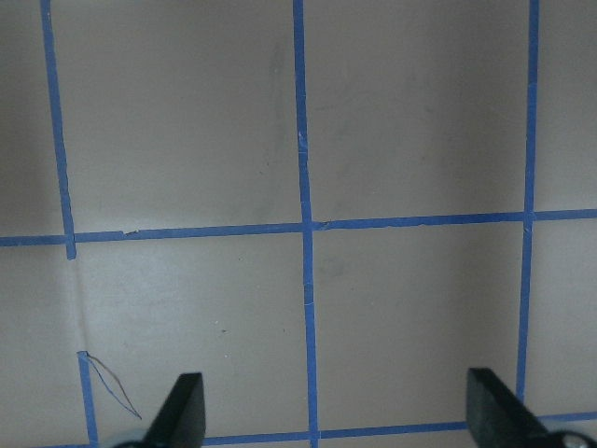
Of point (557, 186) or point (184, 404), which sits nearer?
point (184, 404)

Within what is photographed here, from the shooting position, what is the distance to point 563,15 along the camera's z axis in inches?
17.10

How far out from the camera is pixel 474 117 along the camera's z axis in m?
0.45

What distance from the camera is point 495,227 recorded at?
464 mm

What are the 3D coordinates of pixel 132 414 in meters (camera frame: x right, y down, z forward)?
(-0.186, 0.211, 0.480)

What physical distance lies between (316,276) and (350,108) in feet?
0.58

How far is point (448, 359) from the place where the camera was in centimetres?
48.5

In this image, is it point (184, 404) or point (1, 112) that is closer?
point (184, 404)

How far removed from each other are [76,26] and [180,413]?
426mm

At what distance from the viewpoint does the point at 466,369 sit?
1.599 ft

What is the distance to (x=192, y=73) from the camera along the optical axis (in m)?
0.43

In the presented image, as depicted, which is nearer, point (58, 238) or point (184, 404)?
point (184, 404)

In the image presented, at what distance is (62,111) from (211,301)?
0.24 metres

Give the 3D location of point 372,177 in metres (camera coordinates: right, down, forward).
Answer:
(0.075, -0.048, 0.451)

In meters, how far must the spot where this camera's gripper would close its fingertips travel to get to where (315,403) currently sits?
0.36

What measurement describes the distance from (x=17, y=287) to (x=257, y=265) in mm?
253

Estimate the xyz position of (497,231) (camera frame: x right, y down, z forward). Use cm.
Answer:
(21.1, 0.8, 46.5)

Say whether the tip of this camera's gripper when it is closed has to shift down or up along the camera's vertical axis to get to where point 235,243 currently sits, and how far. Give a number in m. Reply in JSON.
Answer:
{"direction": "up", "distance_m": 0.038}

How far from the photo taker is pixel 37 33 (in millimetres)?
417

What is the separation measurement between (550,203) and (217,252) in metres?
0.36

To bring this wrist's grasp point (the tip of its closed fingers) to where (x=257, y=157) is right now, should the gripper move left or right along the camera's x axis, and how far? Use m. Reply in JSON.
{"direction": "left", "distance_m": 0.055}

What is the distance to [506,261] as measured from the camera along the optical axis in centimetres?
47.1

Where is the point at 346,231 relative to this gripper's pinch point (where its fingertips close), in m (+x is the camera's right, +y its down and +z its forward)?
(0.037, -0.050, 0.298)

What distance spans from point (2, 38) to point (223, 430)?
0.46 meters

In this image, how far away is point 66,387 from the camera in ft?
1.55

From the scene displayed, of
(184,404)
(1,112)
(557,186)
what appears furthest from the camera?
(557,186)

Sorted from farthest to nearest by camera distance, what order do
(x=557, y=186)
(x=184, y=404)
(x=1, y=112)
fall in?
1. (x=557, y=186)
2. (x=1, y=112)
3. (x=184, y=404)
